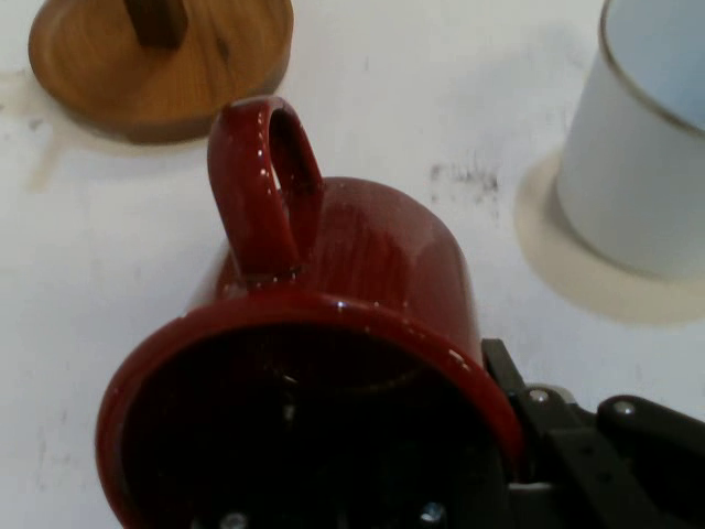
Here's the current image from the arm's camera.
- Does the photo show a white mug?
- Yes.
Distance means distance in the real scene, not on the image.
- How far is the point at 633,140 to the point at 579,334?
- 0.09 meters.
